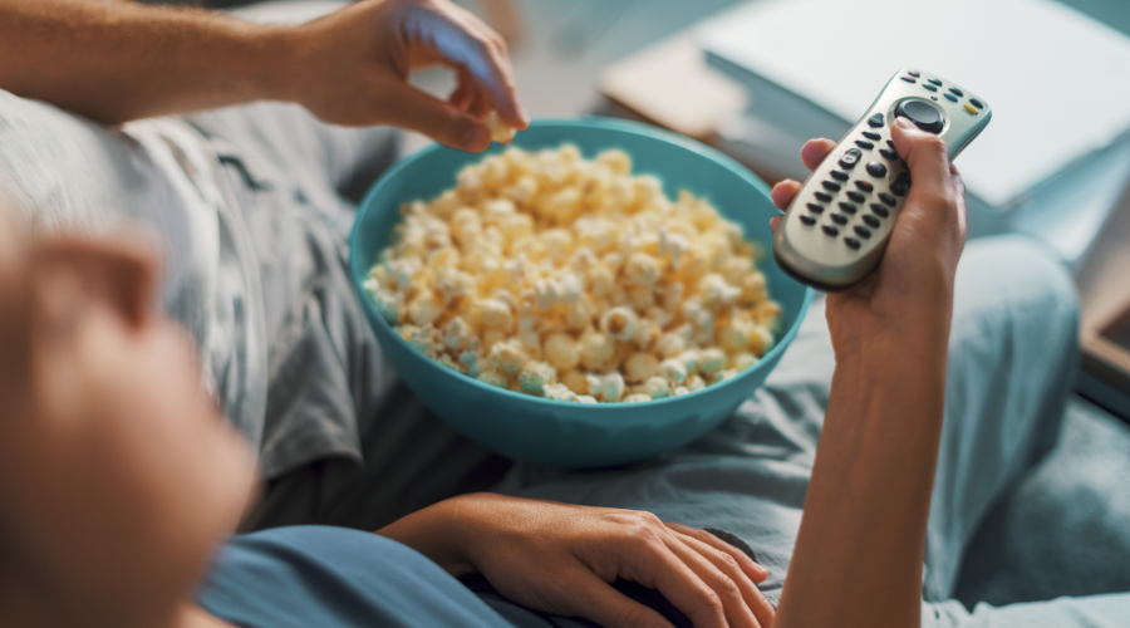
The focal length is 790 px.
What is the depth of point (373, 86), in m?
0.56
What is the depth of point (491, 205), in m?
0.62
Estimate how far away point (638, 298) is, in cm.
56.3
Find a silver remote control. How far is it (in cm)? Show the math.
Position in the image: (869, 181)
Endpoints: (794, 276), (949, 83)
Size in pixels = √((949 - 794)² + (276 - 83)²) = 248 px
True size ≈ 13.4 cm
Depth = focal length × true size / size in pixels = 790 × 13.4 / 248 = 42.7 cm
